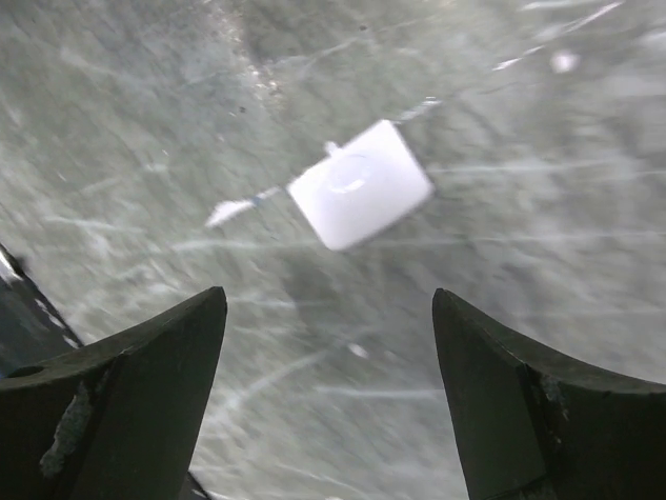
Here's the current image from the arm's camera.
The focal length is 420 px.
### Does the spot at pixel x=160, y=393 or the spot at pixel x=369, y=221 sit farther from the camera?
The spot at pixel x=369, y=221.

### distance camera the spot at pixel x=477, y=103
Around 148 mm.

### How far from the camera would you say the spot at pixel x=573, y=125 is?
Around 146 mm.

### Estimate depth: the spot at pixel x=209, y=197.
Around 179 mm.

### Measure how far the spot at pixel x=369, y=221 and the spot at pixel x=209, y=197 are from each other.
Around 69 mm.

### what depth is the spot at pixel x=443, y=208 at
Around 165 mm.

